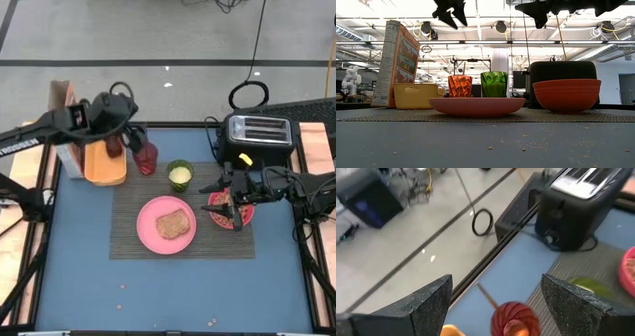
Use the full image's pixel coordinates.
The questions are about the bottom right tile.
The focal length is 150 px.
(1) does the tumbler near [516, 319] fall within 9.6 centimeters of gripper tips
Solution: No
